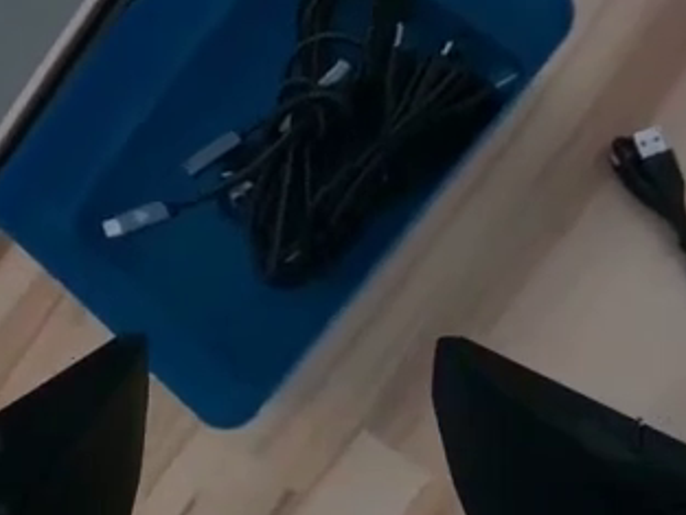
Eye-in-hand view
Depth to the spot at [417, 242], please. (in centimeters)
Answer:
39.0 cm
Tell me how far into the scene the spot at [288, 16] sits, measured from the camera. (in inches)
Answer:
16.3 in
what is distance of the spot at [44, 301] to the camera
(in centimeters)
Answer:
41.5 cm
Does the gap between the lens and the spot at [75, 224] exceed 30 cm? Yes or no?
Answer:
yes
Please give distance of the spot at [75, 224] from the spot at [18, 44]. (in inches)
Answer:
47.7 in
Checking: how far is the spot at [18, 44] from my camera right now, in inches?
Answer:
55.8 in
